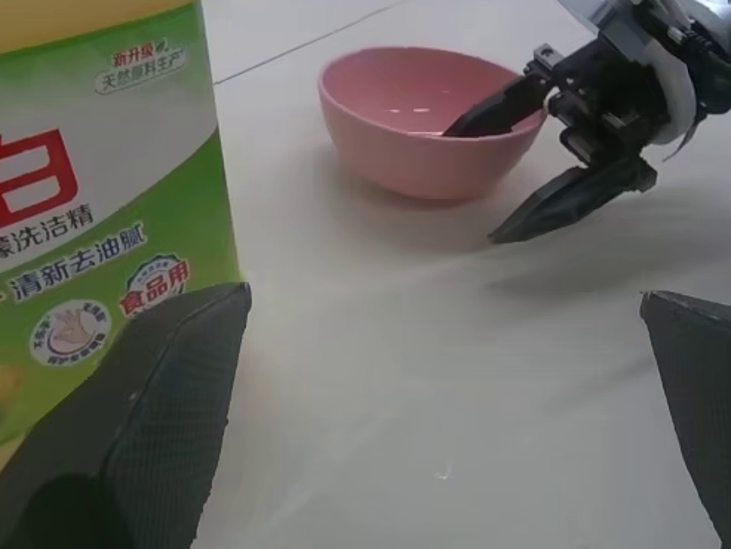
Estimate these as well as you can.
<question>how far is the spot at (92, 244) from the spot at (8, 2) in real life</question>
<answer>6.1cm</answer>
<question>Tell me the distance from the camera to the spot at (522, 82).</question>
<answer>32.4cm</answer>
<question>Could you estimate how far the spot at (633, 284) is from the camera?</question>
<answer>30.9cm</answer>
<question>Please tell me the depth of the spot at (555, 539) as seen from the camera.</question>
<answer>21.3cm</answer>
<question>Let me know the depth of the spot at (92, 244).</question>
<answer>16.1cm</answer>
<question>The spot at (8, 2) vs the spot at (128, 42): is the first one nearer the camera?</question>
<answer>yes</answer>
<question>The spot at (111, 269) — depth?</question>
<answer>16.8cm</answer>
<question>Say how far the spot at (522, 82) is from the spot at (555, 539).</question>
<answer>23.6cm</answer>
